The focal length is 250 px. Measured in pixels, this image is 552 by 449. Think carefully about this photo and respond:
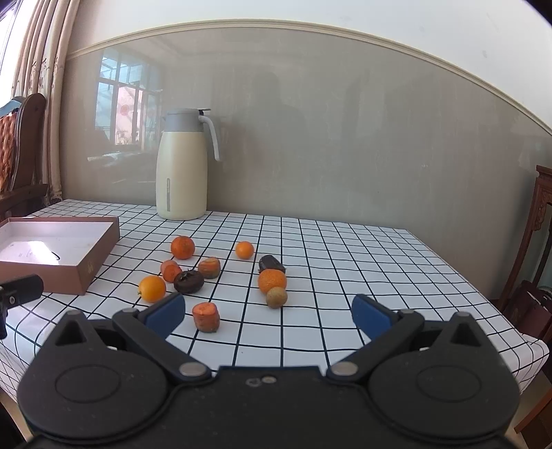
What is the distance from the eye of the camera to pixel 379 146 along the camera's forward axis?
0.636 m

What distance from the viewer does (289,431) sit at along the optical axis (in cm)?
3.8

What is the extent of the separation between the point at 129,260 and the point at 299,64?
2.022ft

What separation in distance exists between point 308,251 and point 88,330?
1.497ft

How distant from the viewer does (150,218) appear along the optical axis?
59.3cm

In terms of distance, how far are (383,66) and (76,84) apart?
991 mm

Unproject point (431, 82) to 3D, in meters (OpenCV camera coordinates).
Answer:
(0.481, -0.453, 0.555)

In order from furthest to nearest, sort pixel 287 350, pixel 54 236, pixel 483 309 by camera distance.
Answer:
pixel 54 236, pixel 483 309, pixel 287 350

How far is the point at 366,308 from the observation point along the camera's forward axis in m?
0.113

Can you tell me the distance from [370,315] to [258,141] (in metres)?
0.616

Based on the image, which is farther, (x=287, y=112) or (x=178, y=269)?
(x=287, y=112)

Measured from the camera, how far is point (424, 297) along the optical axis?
35.2 cm

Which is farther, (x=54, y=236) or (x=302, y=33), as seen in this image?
(x=302, y=33)

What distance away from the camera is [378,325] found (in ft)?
0.325

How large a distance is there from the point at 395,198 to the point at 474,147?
14.15 inches

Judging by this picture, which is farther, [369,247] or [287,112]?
[287,112]

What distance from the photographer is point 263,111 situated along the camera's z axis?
62.3cm

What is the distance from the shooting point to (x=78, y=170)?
0.691 metres

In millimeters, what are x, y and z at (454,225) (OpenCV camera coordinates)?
(609, -32, 692)

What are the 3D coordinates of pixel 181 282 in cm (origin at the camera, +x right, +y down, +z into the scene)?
(-11.5, 6.2, 32.0)

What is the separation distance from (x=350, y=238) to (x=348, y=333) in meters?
0.343

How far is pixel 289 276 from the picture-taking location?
1.306 ft

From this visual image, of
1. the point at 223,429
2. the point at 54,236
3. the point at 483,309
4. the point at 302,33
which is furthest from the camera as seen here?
the point at 302,33
